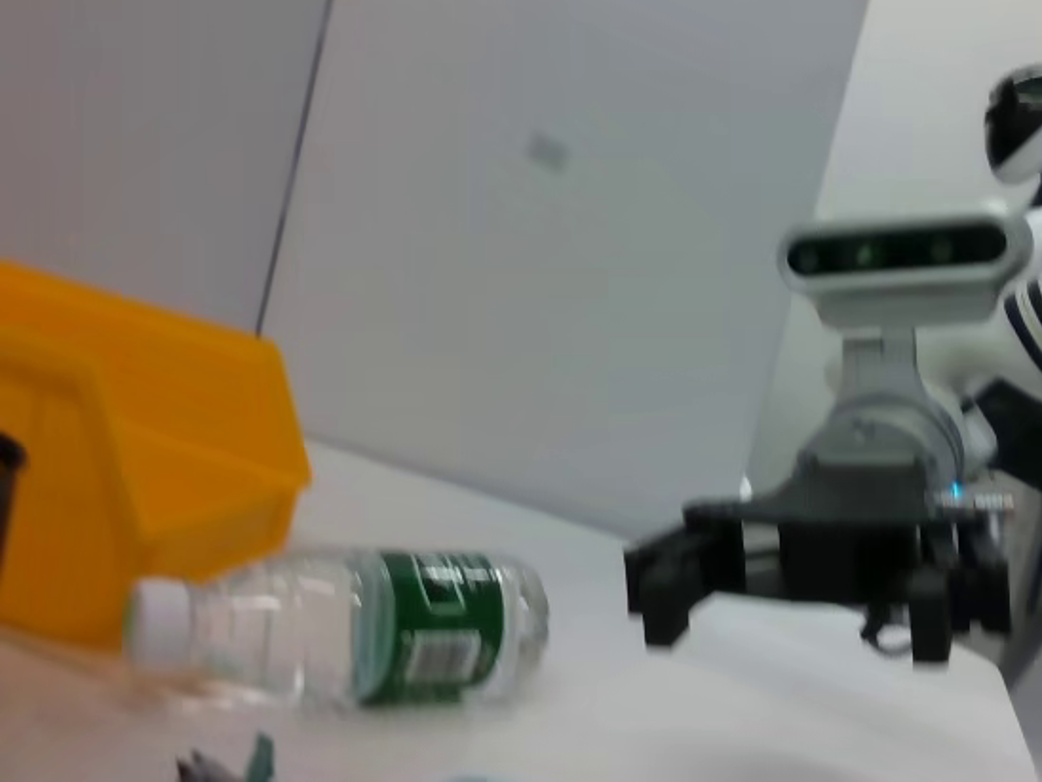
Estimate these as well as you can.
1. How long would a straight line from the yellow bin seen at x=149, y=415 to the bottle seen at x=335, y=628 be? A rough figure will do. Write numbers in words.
Nineteen centimetres.
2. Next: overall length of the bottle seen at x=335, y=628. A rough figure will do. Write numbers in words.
Eighteen centimetres.
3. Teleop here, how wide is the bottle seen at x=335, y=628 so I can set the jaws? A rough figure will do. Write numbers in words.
Six centimetres.
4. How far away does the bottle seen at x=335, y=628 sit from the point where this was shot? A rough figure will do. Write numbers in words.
Forty-seven centimetres.
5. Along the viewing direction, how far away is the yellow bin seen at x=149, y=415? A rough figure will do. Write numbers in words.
Fifty-nine centimetres.
